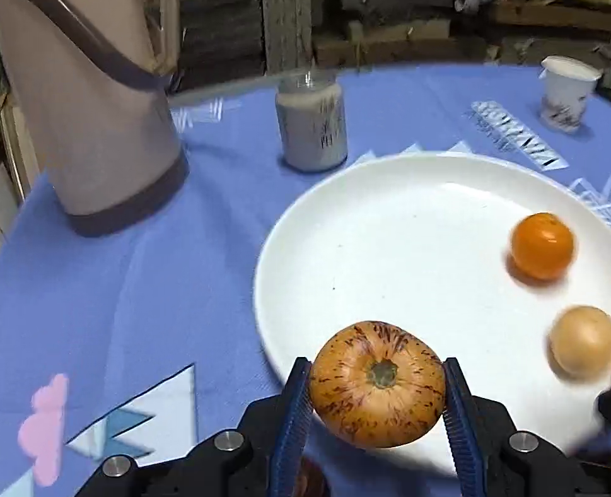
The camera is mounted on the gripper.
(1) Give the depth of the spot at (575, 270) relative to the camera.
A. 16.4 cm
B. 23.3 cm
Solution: B
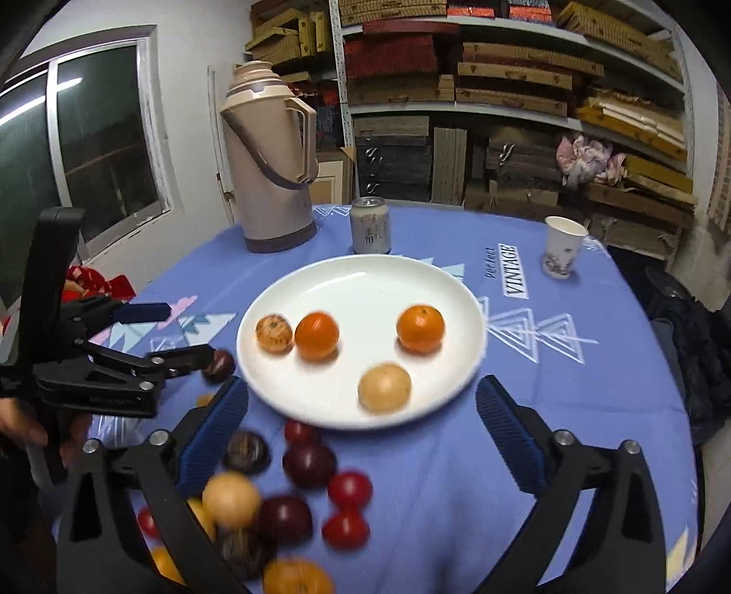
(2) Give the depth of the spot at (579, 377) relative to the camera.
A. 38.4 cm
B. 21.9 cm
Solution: B
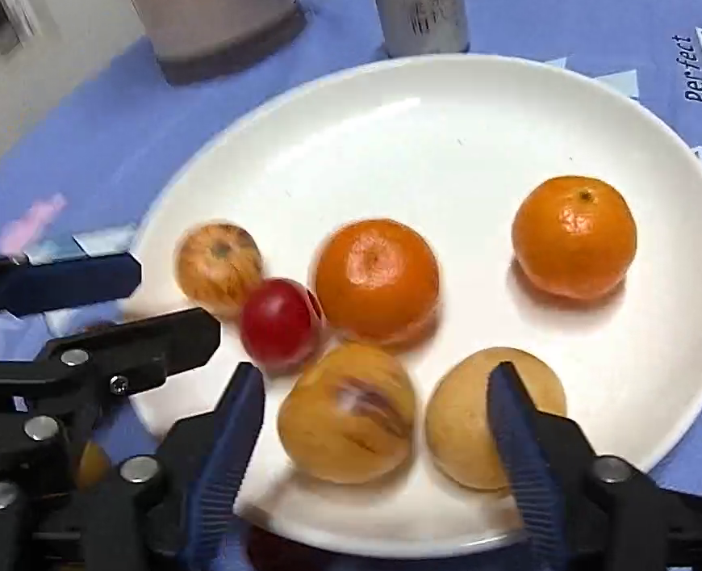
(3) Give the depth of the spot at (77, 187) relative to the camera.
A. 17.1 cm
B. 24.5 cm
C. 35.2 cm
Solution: C
